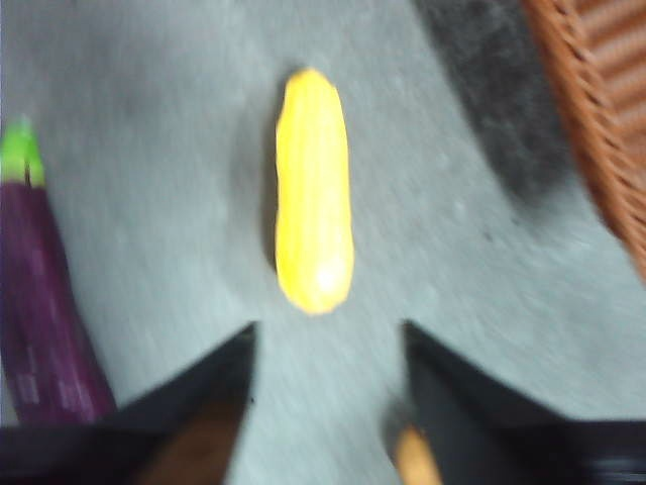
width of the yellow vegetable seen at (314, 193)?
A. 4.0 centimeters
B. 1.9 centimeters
A.
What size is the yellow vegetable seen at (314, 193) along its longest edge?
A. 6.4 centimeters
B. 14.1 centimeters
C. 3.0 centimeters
B.
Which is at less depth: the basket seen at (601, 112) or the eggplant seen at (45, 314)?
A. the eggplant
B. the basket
A.
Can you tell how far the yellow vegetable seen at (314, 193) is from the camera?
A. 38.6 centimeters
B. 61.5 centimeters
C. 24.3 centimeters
C.
